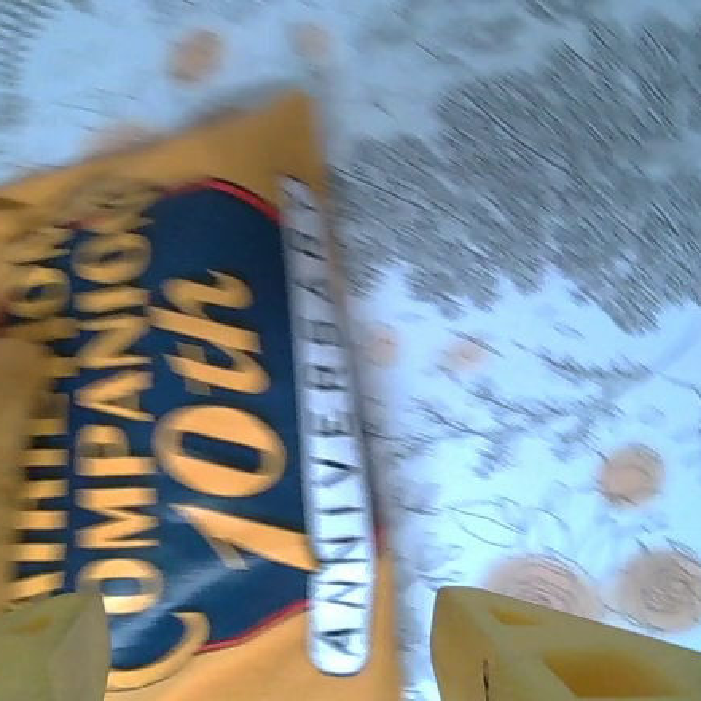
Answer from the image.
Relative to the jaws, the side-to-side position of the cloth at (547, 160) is 98 mm right.
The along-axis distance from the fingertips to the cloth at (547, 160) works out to 156 mm.
